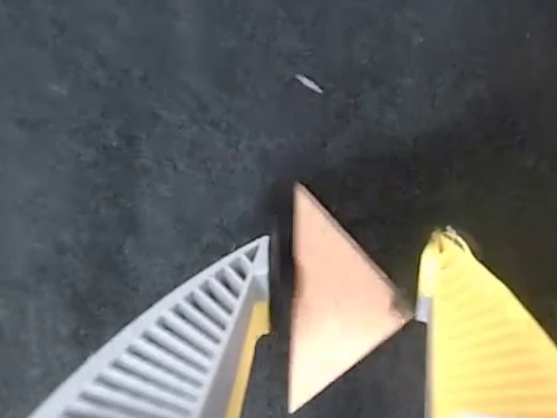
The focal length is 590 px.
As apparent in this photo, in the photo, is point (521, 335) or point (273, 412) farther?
point (273, 412)

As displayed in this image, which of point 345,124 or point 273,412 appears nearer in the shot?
point 345,124

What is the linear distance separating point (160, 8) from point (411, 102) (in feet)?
0.17

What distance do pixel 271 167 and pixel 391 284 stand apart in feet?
0.11

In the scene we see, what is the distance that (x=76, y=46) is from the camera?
0.11 m

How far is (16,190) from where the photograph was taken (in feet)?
0.41

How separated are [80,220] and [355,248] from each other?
0.187 ft

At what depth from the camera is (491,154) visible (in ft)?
0.37

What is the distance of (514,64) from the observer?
0.354 feet

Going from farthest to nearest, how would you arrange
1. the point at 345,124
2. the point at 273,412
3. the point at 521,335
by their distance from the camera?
the point at 273,412
the point at 345,124
the point at 521,335

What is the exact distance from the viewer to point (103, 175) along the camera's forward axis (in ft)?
0.40

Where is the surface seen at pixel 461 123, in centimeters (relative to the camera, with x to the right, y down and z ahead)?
(3.5, -1.7, 11.2)

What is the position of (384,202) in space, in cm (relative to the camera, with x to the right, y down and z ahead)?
(2.1, -0.1, 11.8)

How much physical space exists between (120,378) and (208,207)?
41 millimetres

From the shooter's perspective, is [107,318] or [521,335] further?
[107,318]

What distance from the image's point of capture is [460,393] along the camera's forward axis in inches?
3.37

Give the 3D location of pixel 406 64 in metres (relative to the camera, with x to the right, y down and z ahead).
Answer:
(0.024, -0.027, 0.109)

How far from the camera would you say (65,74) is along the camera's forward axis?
0.378ft

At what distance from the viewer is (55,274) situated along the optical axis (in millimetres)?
129

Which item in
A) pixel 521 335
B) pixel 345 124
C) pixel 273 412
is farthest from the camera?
pixel 273 412

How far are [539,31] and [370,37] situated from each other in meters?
0.03

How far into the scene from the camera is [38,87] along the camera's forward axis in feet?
0.38

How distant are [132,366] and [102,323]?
0.143 feet
